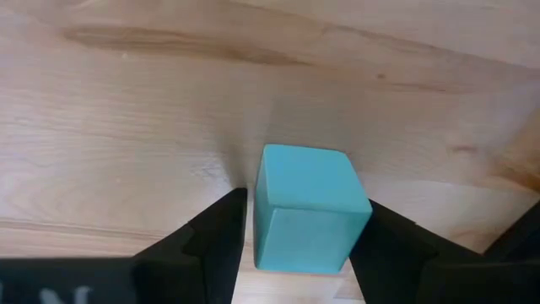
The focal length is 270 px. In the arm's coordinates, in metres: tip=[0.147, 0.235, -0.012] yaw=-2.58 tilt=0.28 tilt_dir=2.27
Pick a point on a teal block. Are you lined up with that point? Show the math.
Teal block: at (308, 203)
Spot straight below the gripper: (295, 196)
Error right in the image: about -0.001 m
Error up in the image: about 0.025 m, ignoring height (the point only appears below the landing spot because of the viewpoint)
Image right, in the arm's axes = (cos(yaw), sin(yaw)) = (cos(-2.58), sin(-2.58)) = (-0.846, -0.533)
Image up, in the arm's axes = (-sin(yaw), cos(yaw)) = (0.533, -0.846)
Move = error right * image right + error up * image up = -0.001 * (-0.846, -0.533) + 0.025 * (0.533, -0.846) = (0.014, -0.021) m
Target = tip + move = (0.147, 0.235) + (0.014, -0.021) = (0.161, 0.214) m
Distance to move = sqrt(0.014^2 + (-0.021)^2) = 0.025 m
Lined up (within 0.02 m)? 0.025 >= 0.02, so no
